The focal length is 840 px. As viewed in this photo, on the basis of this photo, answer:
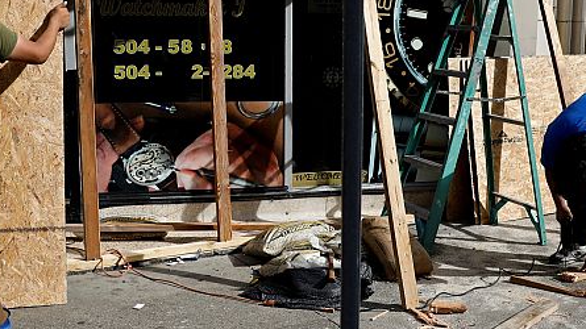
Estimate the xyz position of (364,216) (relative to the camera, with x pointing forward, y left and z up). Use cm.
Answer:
(706, -59, -43)

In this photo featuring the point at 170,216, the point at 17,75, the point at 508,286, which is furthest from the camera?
the point at 170,216

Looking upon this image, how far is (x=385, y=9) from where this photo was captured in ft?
25.0

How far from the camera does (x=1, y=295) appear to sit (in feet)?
16.6

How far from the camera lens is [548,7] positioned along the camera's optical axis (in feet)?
23.5

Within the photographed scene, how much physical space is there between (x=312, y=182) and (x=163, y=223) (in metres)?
1.40

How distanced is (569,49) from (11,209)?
6.42 meters

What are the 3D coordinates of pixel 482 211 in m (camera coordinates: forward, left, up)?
(7.61, -1.67, -0.41)

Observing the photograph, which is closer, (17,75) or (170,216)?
(17,75)

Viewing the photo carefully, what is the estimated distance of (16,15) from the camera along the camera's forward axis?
494 cm

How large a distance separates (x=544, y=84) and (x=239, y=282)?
366 centimetres

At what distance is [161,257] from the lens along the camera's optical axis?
6222mm

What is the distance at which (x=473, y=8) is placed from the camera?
743cm

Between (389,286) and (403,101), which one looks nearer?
(389,286)

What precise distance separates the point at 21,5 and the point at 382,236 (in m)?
2.87

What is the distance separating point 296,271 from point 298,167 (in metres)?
2.19

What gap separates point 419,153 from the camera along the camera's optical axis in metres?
7.87

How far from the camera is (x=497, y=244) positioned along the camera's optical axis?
7.00 meters

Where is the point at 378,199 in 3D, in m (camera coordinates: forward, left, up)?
(7.77, -0.78, -0.32)

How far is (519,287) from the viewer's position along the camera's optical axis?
19.5 feet

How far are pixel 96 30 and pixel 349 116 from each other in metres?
4.70

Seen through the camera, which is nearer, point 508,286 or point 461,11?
point 508,286

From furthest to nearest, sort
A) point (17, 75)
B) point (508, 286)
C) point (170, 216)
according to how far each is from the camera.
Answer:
1. point (170, 216)
2. point (508, 286)
3. point (17, 75)
